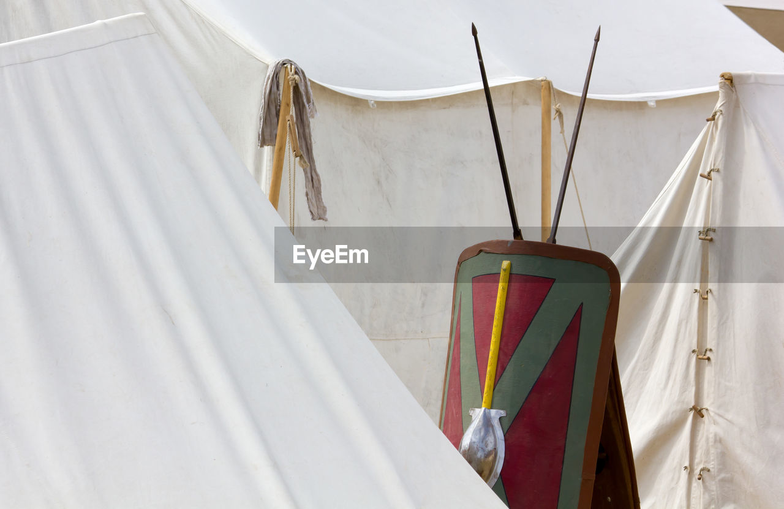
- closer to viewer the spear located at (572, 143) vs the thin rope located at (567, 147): spear
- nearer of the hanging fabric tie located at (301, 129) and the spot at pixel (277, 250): spot at pixel (277, 250)
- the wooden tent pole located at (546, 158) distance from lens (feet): 13
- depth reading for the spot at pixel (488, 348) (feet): 10
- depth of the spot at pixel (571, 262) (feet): 10
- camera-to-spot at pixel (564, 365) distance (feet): 10
